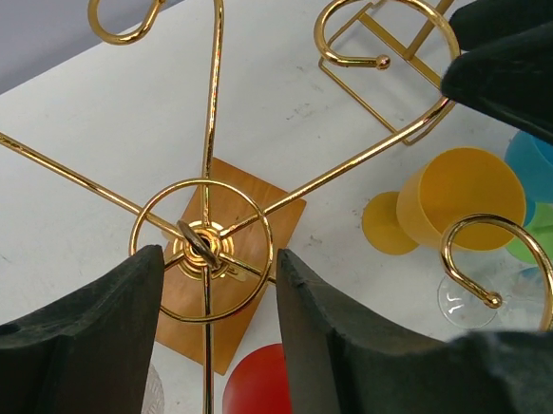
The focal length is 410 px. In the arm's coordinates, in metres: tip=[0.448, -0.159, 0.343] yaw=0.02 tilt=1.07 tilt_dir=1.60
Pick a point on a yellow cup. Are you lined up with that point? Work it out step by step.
Yellow cup: pixel (465, 184)
Going straight down, the gripper lands at: (231, 276)
Error right in the picture ≈ 0.204 m
Error up in the picture ≈ 0.077 m
Picture right, in the arm's axes = (cos(yaw), sin(yaw)) = (cos(0.02), sin(0.02)) = (1.000, 0.020)
Picture up, in the arm's axes = (-sin(yaw), cos(yaw)) = (-0.020, 1.000)
Move = error right · picture right + error up · picture up = 0.204 · (1.000, 0.020) + 0.077 · (-0.020, 1.000) = (0.202, 0.081) m
Goal = tip + move = (0.448, -0.159) + (0.202, 0.081) = (0.650, -0.078) m
Length of the move = √(0.202² + 0.081²) = 0.218 m
Lined up (within 0.02 m)? 0.218 ≥ 0.02, so no
